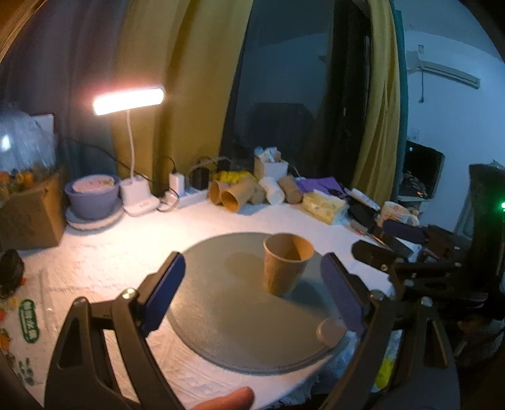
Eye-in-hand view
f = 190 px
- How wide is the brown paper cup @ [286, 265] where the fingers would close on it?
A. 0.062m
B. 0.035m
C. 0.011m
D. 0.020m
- A
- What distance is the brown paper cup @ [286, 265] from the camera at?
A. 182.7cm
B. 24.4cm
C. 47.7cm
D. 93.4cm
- B
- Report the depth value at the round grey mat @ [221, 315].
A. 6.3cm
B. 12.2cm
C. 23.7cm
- C
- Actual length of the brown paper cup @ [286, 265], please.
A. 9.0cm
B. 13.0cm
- A
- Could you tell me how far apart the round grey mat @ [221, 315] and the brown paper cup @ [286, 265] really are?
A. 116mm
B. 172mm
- A
